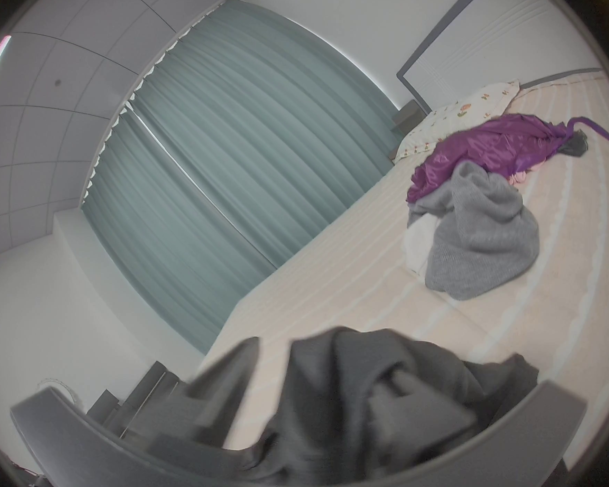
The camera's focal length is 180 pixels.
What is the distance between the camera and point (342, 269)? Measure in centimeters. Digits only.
51.6
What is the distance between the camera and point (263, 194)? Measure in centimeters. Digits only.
139.5
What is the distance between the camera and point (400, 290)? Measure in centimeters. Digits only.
28.5
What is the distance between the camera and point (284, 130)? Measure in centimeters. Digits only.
126.1
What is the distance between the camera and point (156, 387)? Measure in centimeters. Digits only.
119.8
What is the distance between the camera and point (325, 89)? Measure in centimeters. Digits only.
117.4
